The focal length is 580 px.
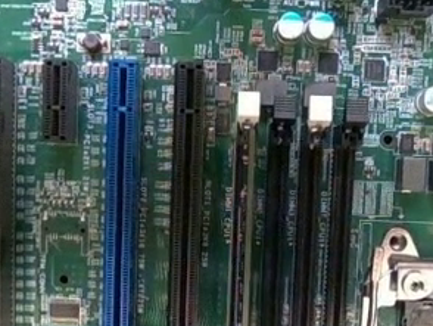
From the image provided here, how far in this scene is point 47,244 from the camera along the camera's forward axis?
0.614 ft

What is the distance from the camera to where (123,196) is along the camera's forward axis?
180mm

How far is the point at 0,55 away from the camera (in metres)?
0.19

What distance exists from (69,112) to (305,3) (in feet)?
0.27

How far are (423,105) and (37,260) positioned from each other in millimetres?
132

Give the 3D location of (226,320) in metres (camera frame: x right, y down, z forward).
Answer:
(0.003, 0.051, 0.186)

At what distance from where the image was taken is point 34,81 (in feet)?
0.62

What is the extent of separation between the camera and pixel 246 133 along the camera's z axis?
172 mm

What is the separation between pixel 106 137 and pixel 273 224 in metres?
0.06

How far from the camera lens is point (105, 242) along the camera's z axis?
181 millimetres

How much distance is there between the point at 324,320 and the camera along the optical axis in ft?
0.60

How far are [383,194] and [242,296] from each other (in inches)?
2.20

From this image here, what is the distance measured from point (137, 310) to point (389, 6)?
4.81 inches

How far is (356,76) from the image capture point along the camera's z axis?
0.19 m

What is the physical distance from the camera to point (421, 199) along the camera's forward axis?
0.612 feet

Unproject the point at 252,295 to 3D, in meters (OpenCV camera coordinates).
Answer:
(0.012, 0.043, 0.184)

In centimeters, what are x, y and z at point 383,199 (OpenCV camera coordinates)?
(5.3, 1.2, 18.6)

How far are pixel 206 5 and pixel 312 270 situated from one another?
90 millimetres
